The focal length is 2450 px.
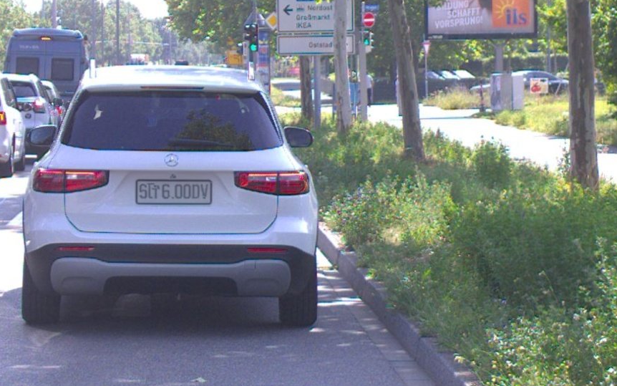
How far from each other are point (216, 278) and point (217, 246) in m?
0.19

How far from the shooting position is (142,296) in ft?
47.0

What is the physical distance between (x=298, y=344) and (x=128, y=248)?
3.82 ft

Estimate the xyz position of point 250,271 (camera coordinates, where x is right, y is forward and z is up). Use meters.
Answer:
(-0.34, 14.33, -0.46)

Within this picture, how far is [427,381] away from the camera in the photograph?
41.8 feet

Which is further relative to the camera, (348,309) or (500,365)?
(348,309)

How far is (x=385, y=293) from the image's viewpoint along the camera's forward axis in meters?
17.1

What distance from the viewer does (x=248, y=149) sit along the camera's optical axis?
14.5 meters

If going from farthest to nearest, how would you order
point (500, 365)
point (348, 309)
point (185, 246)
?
1. point (348, 309)
2. point (185, 246)
3. point (500, 365)

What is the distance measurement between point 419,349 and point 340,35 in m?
47.8

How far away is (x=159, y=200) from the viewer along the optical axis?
564 inches

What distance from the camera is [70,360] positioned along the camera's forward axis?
13.5m

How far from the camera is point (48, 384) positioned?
1236 centimetres

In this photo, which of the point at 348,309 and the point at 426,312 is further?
the point at 348,309

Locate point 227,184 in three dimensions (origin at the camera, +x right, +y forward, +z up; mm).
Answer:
(-479, 14476, 49)

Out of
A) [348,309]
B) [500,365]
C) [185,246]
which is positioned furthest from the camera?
[348,309]

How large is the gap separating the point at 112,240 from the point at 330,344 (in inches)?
56.6

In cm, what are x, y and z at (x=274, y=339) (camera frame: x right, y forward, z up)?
(-20, 1475, -88)

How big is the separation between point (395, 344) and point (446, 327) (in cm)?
83

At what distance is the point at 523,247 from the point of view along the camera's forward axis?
48.9 feet

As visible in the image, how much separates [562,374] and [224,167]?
4.20 metres

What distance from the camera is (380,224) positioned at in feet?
67.8
